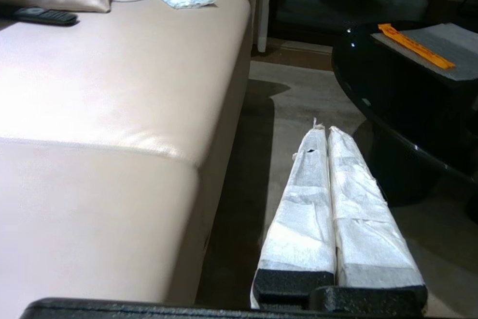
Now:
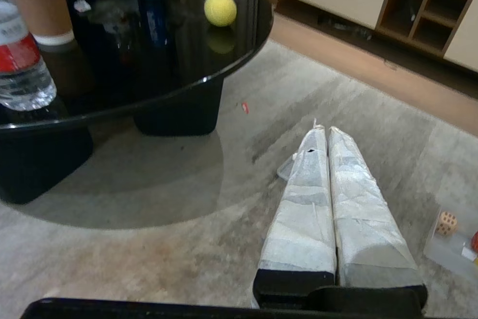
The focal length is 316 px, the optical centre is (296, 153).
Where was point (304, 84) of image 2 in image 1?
hidden
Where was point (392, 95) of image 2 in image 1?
out of view
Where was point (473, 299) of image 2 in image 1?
out of view
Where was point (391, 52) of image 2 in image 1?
out of view
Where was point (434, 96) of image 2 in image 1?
out of view
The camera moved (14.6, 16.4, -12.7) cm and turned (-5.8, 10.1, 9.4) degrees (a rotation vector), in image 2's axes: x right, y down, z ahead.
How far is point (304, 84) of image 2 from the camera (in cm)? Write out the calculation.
Same point in image 1: hidden, so can't triangulate
Estimated depth ≈ 135.3 cm
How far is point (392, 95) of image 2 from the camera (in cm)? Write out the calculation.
Same point in image 1: out of view, so can't triangulate
Estimated depth ≈ 140.9 cm
